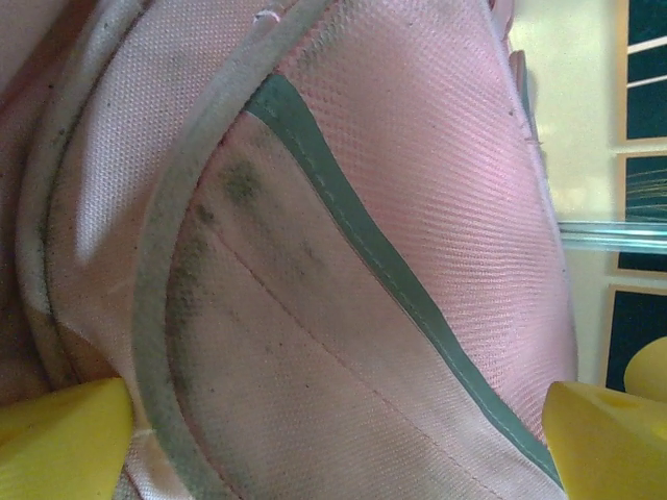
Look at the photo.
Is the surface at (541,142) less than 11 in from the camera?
No
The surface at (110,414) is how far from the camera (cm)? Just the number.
8.4
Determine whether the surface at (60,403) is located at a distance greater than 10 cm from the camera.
No
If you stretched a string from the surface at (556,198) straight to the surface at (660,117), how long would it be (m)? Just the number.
0.241
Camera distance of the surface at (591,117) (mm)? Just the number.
540
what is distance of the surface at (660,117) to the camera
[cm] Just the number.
51.2
